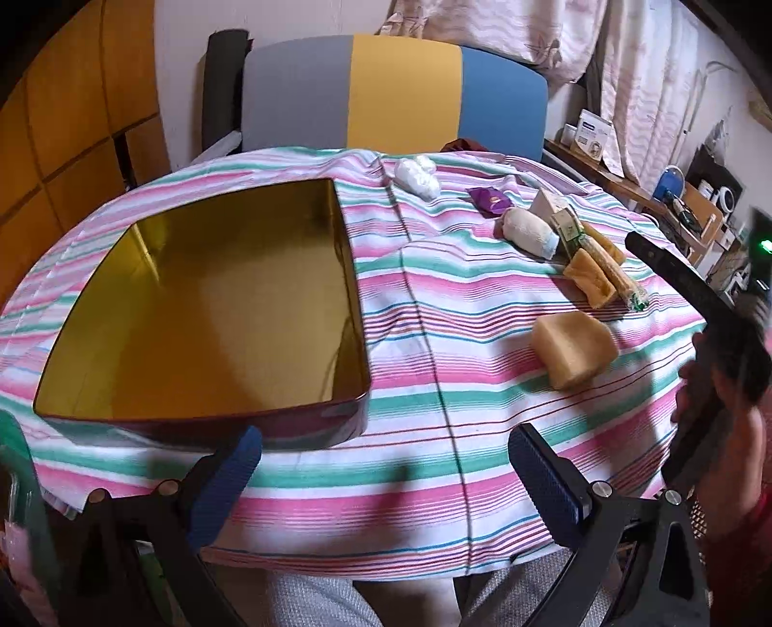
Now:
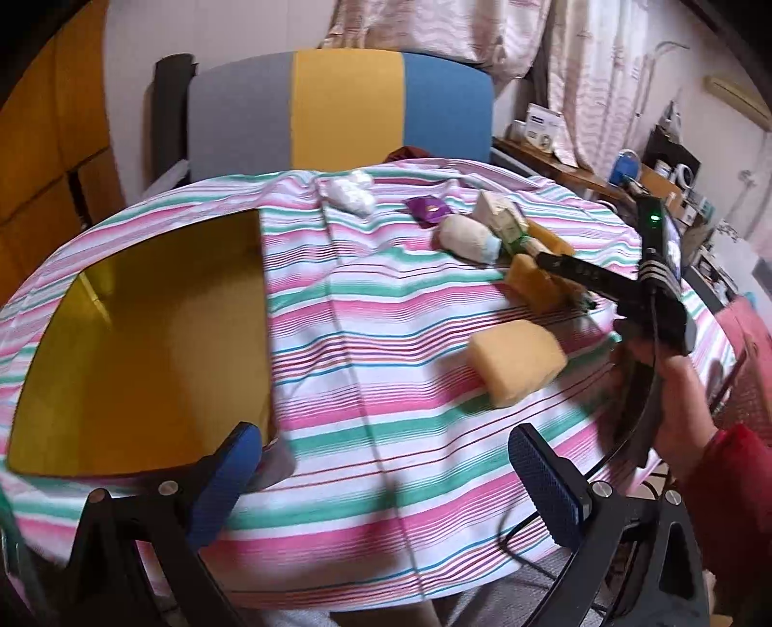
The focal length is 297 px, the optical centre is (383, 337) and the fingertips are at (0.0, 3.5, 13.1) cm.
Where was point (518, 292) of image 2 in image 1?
[577, 286]
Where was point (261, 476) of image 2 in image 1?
[338, 430]
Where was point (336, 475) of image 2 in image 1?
[407, 437]
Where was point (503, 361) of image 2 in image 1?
[564, 347]
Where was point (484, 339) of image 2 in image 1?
[548, 325]
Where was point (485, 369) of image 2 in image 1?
[547, 353]
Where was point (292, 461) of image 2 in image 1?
[365, 420]
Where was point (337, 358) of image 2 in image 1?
[411, 326]
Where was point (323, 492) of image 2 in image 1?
[393, 452]
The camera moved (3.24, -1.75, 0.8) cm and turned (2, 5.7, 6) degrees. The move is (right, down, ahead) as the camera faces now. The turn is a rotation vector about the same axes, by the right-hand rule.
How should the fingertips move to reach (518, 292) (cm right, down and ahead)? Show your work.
In image 1: (577, 286)
Lens distortion: too large to triangulate
Depth ≈ 29.4 cm
Right of the camera ≈ 14.6 cm
Down from the camera ≈ -4.9 cm
From the fingertips = (right, down, depth) - fingertips = (14.6, -4.9, 29.4) - (0.0, 3.5, 13.1) = (14.6, -8.4, 16.3) cm
Would the fingertips close on that exact spot? no
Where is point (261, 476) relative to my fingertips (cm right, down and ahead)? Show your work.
In image 1: (338, 430)
Lens distortion: too large to triangulate
Depth ≈ 14.1 cm
Right of the camera ≈ -6.7 cm
Down from the camera ≈ 7.7 cm
From the fingertips = (right, down, depth) - fingertips = (-6.7, 7.7, 14.1) - (0.0, 3.5, 13.1) = (-6.7, 4.2, 1.0) cm
Would the fingertips close on that exact spot? no
